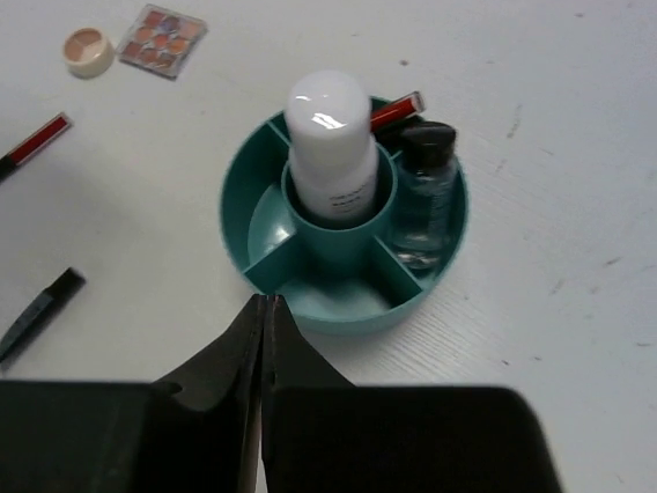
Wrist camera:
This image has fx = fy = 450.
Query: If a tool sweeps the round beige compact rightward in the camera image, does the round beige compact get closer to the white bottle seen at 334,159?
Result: yes
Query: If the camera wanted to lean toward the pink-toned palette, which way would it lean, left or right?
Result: left
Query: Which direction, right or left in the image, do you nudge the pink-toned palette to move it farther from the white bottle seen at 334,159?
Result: left
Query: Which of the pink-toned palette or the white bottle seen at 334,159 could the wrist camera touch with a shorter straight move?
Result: the white bottle
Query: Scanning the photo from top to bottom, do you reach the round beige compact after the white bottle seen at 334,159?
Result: no
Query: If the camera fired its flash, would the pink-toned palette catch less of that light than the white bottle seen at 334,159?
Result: yes
